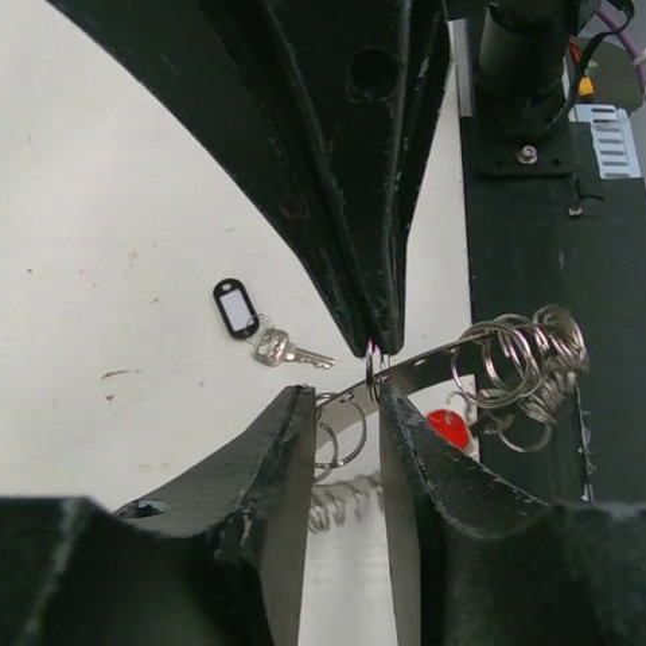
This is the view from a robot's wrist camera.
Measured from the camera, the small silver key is 0.365 metres away.
